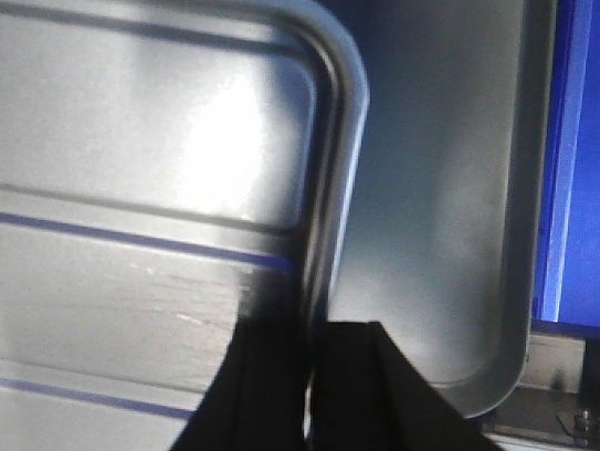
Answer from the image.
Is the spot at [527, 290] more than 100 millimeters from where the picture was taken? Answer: yep
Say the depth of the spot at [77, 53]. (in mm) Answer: 128 millimeters
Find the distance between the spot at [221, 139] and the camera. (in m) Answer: 0.133 meters
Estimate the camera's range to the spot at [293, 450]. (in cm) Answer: 7.5 centimeters
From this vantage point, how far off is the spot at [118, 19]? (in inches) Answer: 5.0 inches
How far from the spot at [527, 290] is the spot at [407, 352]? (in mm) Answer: 56 millimeters
